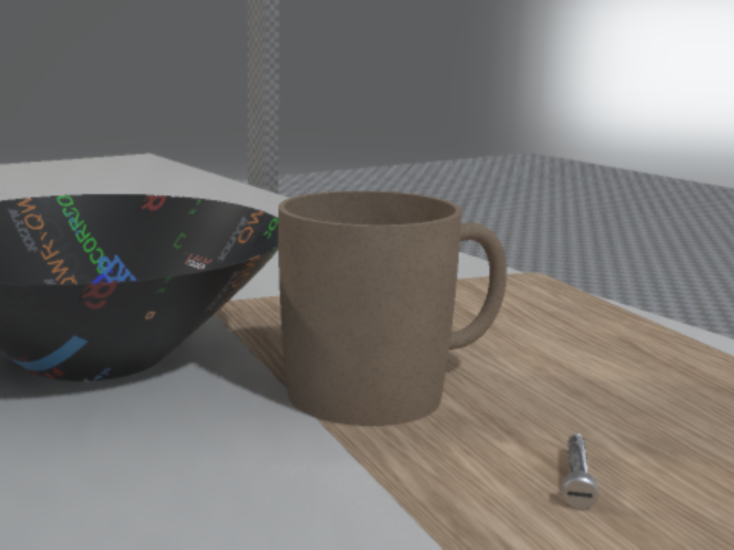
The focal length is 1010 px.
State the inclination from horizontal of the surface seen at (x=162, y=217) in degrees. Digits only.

49

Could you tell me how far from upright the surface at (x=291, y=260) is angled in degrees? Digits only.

1

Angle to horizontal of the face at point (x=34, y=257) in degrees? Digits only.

45

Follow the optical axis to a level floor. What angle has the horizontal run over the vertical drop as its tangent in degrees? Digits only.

75

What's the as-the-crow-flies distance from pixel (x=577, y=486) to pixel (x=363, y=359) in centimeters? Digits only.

12.4

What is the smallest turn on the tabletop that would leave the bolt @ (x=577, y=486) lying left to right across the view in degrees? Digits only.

80

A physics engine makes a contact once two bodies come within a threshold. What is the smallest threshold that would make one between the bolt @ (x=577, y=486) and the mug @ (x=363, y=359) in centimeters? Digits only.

7.6

